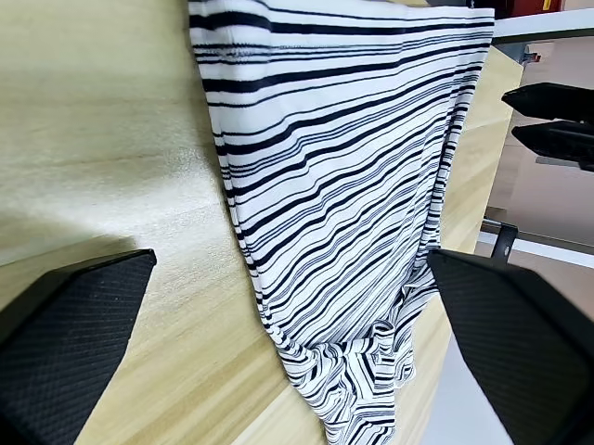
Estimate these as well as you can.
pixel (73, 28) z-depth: 7.8 centimetres.
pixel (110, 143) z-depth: 9.0 centimetres.
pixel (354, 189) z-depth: 18.9 centimetres.
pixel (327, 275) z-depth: 20.3 centimetres.
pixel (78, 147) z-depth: 8.5 centimetres.
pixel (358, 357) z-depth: 27.8 centimetres.
